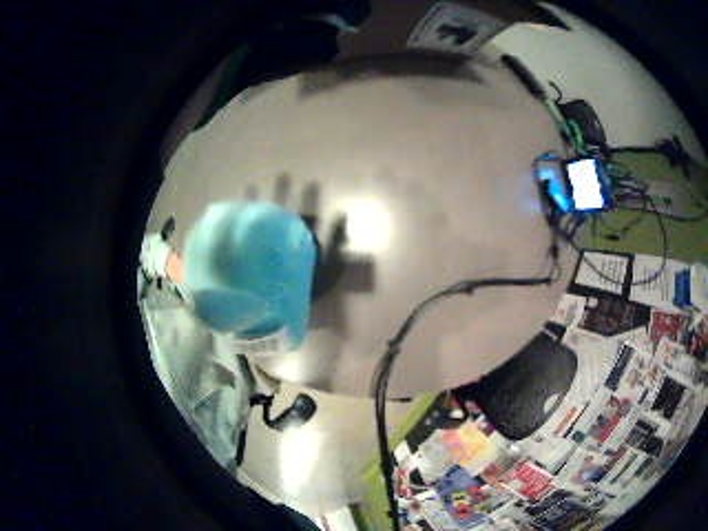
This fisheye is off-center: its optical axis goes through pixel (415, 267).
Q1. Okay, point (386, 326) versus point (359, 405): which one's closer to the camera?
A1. Point (386, 326)

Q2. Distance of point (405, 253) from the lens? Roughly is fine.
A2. About 20 cm

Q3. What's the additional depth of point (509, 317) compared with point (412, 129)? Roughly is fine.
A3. About 10 cm

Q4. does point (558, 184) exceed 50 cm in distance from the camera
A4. Nope

